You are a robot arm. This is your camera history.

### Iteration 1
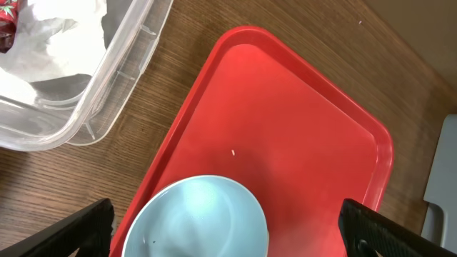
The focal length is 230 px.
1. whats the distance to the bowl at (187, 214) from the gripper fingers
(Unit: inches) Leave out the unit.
5.7

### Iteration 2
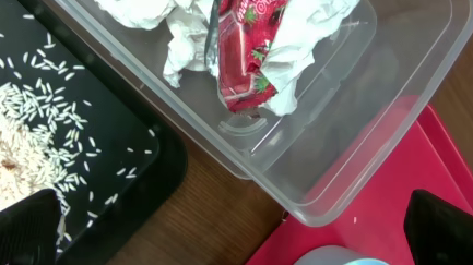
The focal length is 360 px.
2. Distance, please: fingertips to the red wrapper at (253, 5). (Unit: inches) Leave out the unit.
6.6

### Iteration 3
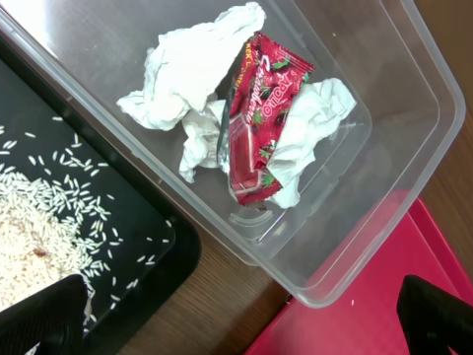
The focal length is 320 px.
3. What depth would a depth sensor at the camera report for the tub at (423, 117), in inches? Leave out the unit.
9.9

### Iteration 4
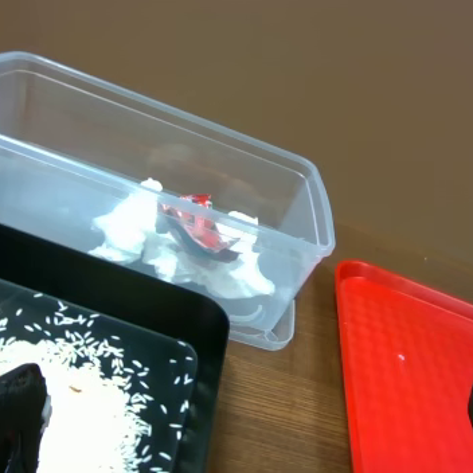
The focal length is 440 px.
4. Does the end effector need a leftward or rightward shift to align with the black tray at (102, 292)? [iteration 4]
left
